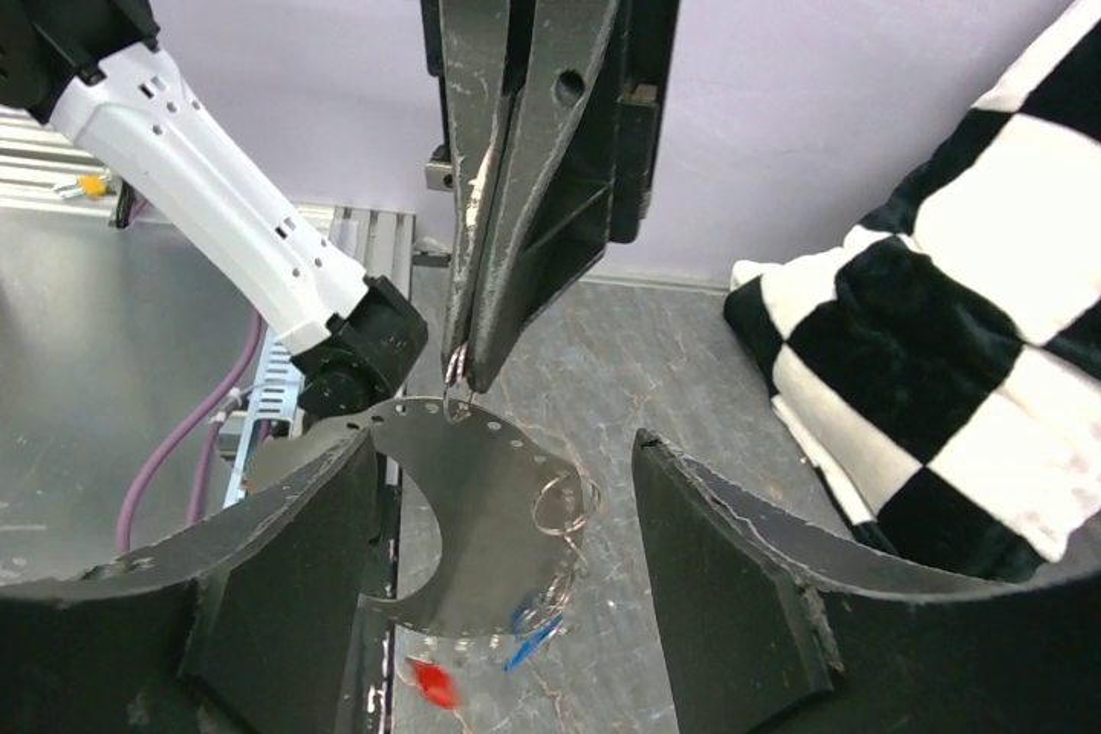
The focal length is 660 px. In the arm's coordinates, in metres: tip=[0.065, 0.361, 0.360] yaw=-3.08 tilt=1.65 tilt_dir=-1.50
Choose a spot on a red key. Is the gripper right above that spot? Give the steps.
Red key: pixel (435, 684)
Going straight down, the gripper lands at: (470, 555)
Offset right in the image ≈ 0.015 m (measured in the arm's xy plane; from this camera angle, the point appears left of the landing spot)
Offset up in the image ≈ 0.059 m (measured in the arm's xy plane; from this camera angle, the point appears below the landing spot)
Image right, in the arm's axes = (cos(yaw), sin(yaw)) = (cos(-3.08), sin(-3.08)) = (-0.998, -0.062)
Image up, in the arm's axes = (-sin(yaw), cos(yaw)) = (0.062, -0.998)
Move = offset right × image right + offset up × image up = 0.015 × (-0.998, -0.062) + 0.059 × (0.062, -0.998) = (-0.011, -0.060) m
New position = tip + move = (0.065, 0.361) + (-0.011, -0.060) = (0.054, 0.301) m
Length of the move = √((-0.011)² + (-0.060)²) = 0.061 m
Lined up (within 0.02 m)? 0.061 ≥ 0.02, so no
